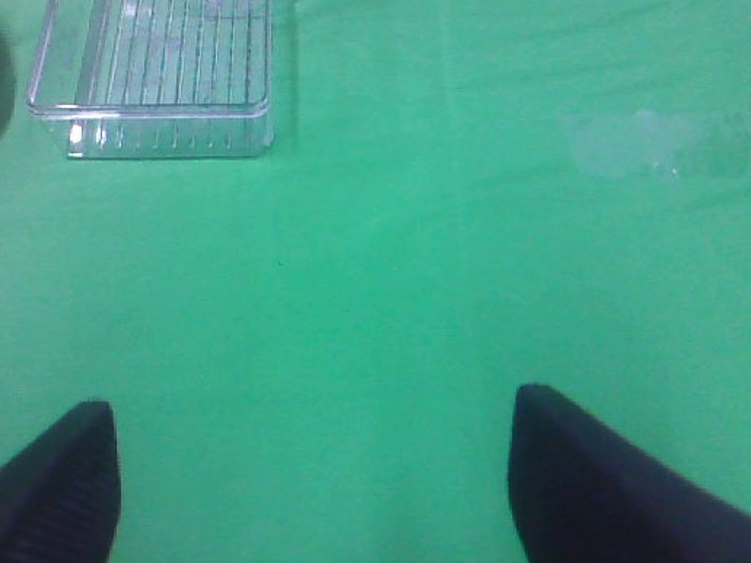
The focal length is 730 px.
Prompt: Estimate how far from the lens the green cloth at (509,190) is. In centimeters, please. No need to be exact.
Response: 42 cm

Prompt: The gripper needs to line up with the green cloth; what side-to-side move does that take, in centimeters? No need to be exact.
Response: right by 13 cm

